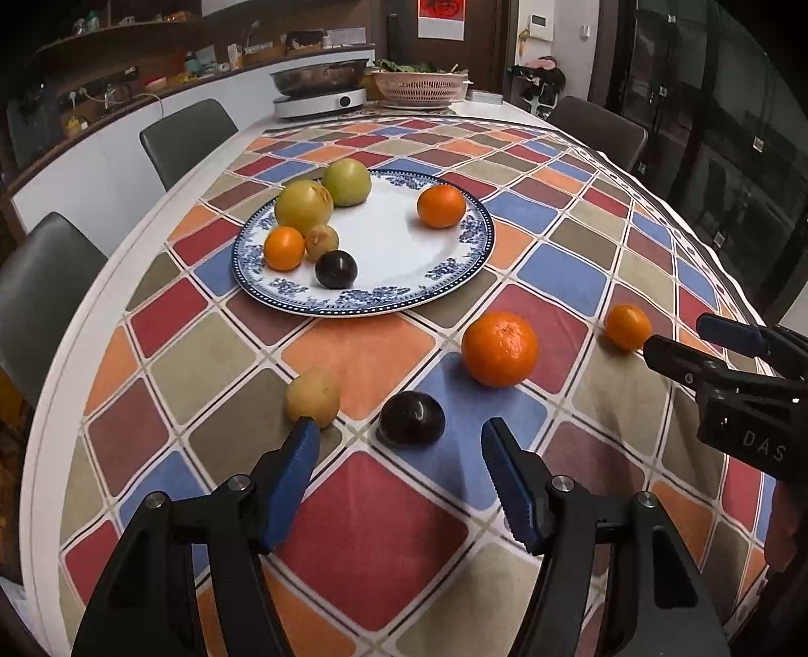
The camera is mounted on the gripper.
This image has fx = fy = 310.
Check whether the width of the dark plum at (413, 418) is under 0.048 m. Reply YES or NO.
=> YES
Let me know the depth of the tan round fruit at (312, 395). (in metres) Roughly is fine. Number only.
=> 0.13
